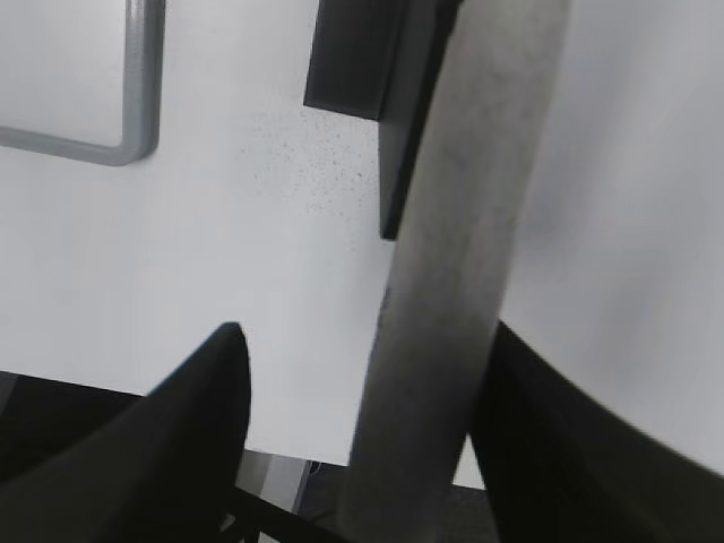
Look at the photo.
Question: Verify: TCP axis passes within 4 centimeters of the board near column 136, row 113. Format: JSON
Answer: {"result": false}

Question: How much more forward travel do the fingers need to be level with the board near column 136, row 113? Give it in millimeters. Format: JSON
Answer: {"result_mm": 122}

